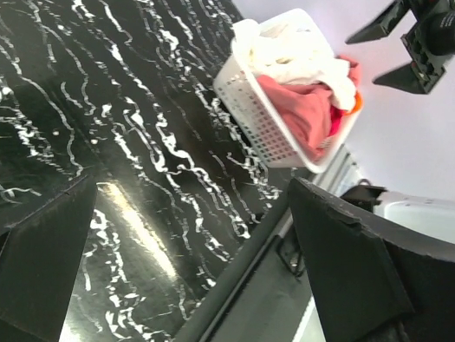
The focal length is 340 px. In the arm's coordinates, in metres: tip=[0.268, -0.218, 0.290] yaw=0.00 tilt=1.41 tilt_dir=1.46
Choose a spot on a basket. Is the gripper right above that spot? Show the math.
Basket: at (238, 88)
Where the gripper would land: (34, 266)
Error right in the picture ≈ 0.240 m
Error up in the picture ≈ 0.300 m
Picture right, in the arm's axes = (cos(yaw), sin(yaw)) = (cos(0.00), sin(0.00)) = (1.000, 0.000)
Picture up, in the arm's axes = (-sin(yaw), cos(yaw)) = (0.000, 1.000)
Move = error right · picture right + error up · picture up = 0.240 · (1.000, 0.000) + 0.300 · (0.000, 1.000) = (0.240, 0.300) m
Goal = tip + move = (0.268, -0.218) + (0.240, 0.300) = (0.508, 0.082) m
Length of the move = √(0.240² + 0.300²) = 0.384 m
Lined up (within 0.02 m)? 0.384 ≥ 0.02, so no
